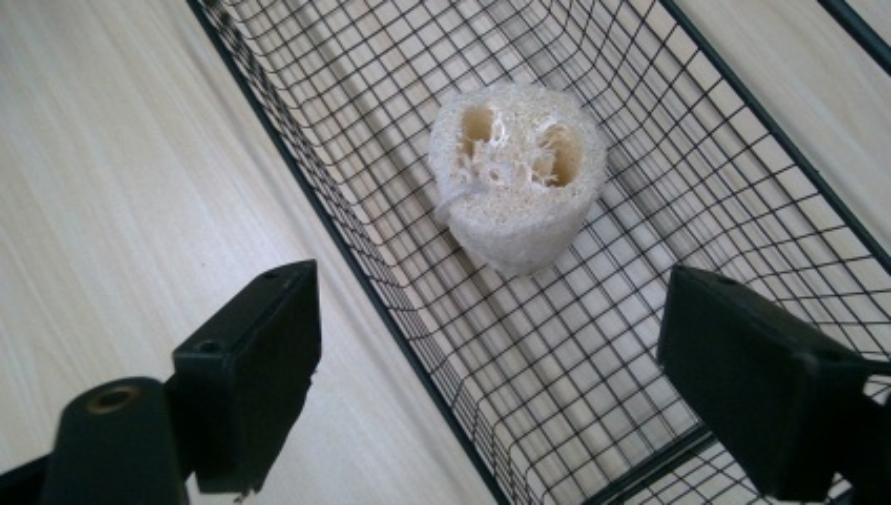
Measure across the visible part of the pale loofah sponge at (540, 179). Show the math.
Actual span ≈ 5.5 cm
Opposite edges: (438, 179), (602, 179)
Span in pixels = 602 − 438 = 164 px
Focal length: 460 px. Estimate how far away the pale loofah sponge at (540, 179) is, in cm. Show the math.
Distance from the camera = focal length × actual span ÷ span in pixels = 460 × 5.5 ÷ 164 = 15.4 cm
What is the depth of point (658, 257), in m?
0.22
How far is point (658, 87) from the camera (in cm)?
23.4
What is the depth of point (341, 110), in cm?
25.1
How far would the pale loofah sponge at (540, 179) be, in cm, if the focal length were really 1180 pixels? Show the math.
Distance from the camera = focal length × actual span ÷ span in pixels = 1180 × 5.5 ÷ 164 = 39.6 cm
